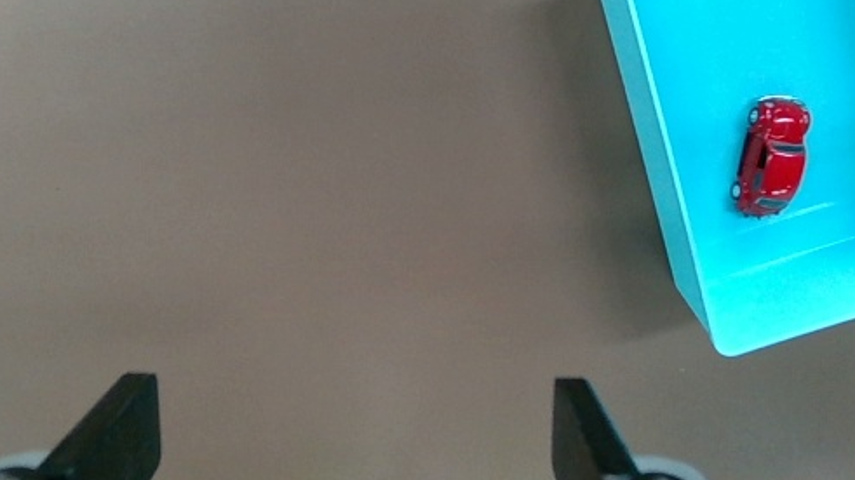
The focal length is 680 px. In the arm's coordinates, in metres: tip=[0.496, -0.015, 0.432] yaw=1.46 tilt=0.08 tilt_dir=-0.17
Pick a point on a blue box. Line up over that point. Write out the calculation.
Blue box: at (650, 138)
Where the gripper would land: (391, 125)
Gap right in the image ≈ 0.205 m
Gap up in the image ≈ -0.005 m
Image right, in the arm's axes = (cos(yaw), sin(yaw)) = (cos(1.46), sin(1.46)) = (0.111, 0.994)
Image up, in the arm's axes = (-sin(yaw), cos(yaw)) = (-0.994, 0.111)
Move = gap right * image right + gap up * image up = 0.205 * (0.111, 0.994) + (-0.005) * (-0.994, 0.111) = (0.028, 0.203) m
New position = tip + move = (0.496, -0.015) + (0.028, 0.203) = (0.524, 0.188) m
Length of the move = sqrt(0.028^2 + 0.203^2) = 0.205 m
Already lined up (within 0.02 m)? 0.205 >= 0.02, so no
